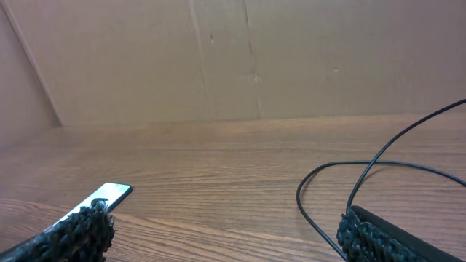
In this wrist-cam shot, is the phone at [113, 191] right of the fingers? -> No
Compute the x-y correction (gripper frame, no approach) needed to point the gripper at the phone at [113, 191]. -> 0.226 m to the left, 0.223 m down
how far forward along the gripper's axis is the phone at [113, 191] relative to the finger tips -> Around 0.286 m
